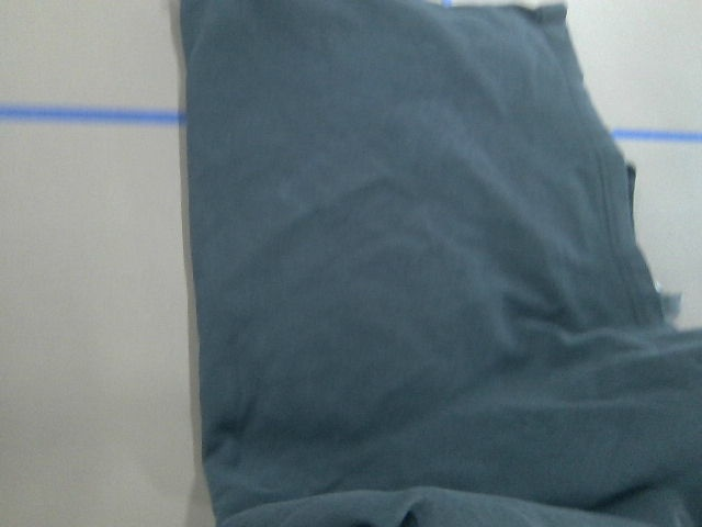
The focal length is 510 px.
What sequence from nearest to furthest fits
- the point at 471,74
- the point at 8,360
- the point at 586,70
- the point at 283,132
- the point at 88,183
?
the point at 8,360, the point at 88,183, the point at 283,132, the point at 471,74, the point at 586,70

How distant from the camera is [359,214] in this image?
0.361 m

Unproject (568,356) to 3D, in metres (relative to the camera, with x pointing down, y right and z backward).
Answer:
(0.064, 0.154, -0.363)

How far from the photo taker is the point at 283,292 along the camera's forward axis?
12.90 inches

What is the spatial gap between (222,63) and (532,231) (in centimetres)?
26.4

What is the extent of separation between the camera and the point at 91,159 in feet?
1.081

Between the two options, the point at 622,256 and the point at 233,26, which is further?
the point at 622,256

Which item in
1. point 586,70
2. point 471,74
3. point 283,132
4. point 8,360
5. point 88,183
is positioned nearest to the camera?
point 8,360

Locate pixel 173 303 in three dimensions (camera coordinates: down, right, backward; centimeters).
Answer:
(2.3, -10.9, -31.3)

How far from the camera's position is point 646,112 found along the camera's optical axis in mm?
489

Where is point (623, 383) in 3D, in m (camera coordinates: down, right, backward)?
(0.083, 0.193, -0.361)

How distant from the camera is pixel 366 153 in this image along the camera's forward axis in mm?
379

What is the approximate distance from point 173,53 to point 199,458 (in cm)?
28.1

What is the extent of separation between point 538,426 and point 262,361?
18.7 centimetres

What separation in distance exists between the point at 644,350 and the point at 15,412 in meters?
0.410

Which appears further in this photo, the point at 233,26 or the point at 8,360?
the point at 233,26

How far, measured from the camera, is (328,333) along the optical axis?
32.8 centimetres

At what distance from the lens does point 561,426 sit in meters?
0.341

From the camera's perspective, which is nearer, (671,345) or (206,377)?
(206,377)

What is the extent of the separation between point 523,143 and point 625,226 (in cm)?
10.8

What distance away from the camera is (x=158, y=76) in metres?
0.363

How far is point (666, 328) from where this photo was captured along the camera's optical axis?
0.397 m

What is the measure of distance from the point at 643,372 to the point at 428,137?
235 mm
